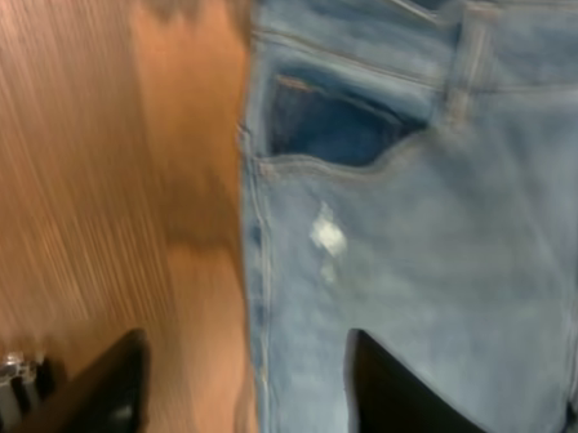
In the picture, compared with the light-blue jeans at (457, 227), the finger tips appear lower.
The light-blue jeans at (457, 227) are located 193 millimeters from the end effector's fingertips.
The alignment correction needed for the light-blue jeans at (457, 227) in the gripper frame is 121 millimeters right and 49 millimeters down.
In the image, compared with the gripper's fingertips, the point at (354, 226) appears higher.
